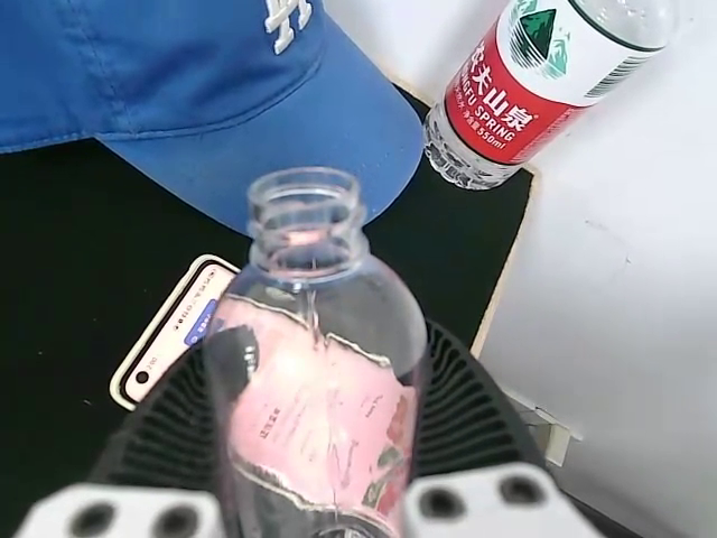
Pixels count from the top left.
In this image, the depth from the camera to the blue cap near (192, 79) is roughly 7.9in.
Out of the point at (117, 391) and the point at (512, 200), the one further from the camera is the point at (512, 200).
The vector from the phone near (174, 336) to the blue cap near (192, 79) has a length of 4.2in.
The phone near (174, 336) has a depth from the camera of 8.7in.
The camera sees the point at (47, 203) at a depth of 8.8in.
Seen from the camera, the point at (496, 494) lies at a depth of 3.0in.
